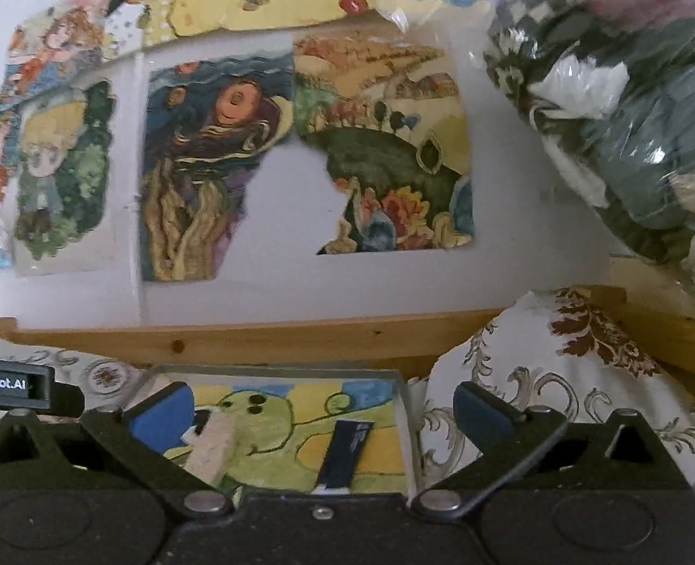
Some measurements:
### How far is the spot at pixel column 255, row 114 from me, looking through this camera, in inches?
22.8 inches

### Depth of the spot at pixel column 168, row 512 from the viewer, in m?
0.049 meters

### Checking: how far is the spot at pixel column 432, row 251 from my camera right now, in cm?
59.6 centimeters

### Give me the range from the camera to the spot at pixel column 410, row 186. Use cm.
58.8 centimeters

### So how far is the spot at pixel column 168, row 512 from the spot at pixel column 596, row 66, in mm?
430 millimeters

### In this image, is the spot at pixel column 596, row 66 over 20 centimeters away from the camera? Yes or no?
yes

